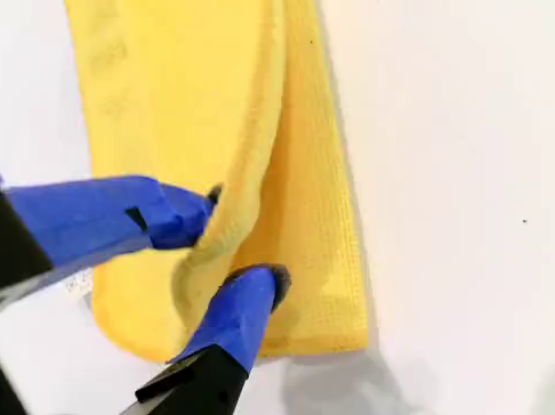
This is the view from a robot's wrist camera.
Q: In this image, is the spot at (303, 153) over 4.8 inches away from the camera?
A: yes
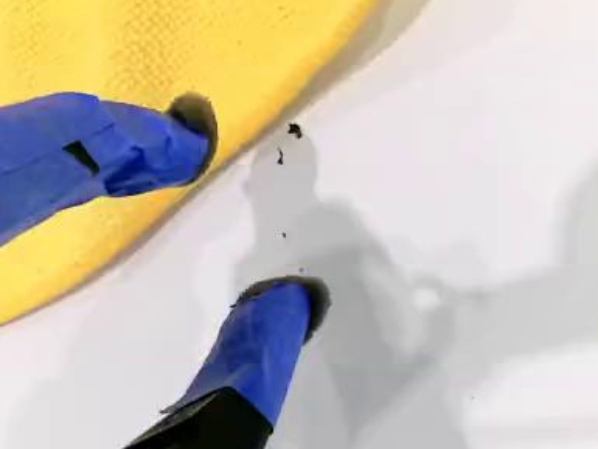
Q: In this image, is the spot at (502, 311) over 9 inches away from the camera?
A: no
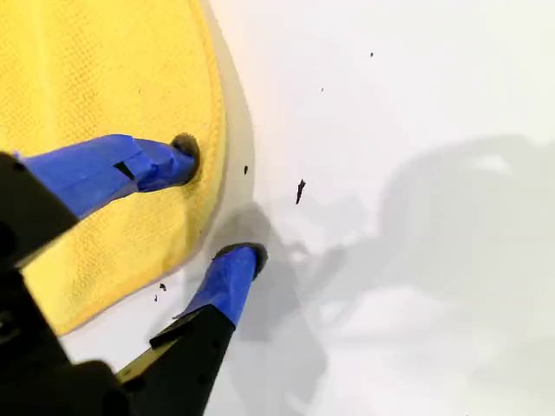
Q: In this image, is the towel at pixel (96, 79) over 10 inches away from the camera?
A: no
